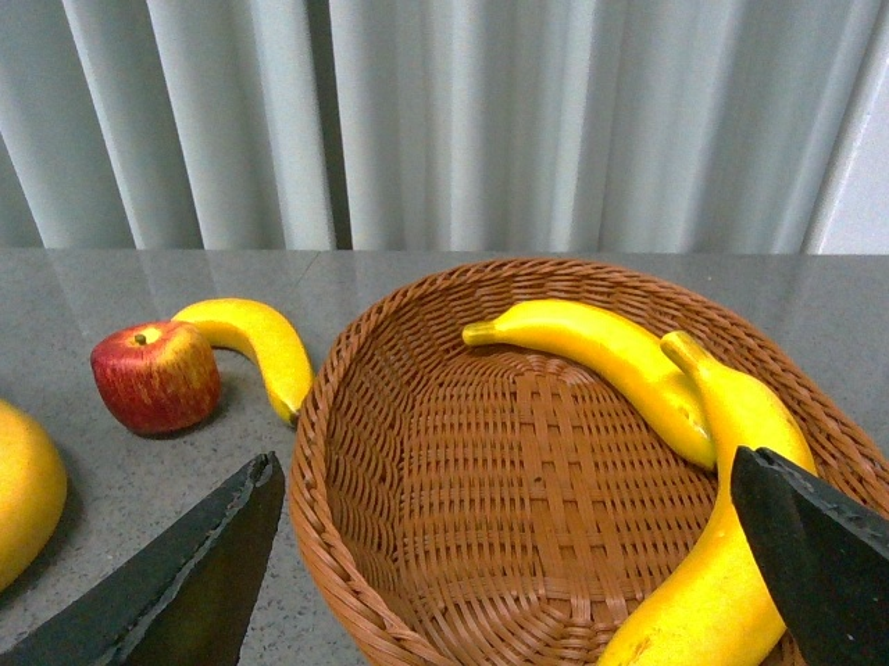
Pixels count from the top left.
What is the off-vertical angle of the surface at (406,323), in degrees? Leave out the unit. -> 19
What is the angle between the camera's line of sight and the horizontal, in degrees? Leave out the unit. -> 29
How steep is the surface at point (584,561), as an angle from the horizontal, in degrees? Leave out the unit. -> 2
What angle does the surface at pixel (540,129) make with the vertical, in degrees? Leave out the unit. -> 5
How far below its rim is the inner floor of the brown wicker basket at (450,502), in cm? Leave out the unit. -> 5.6
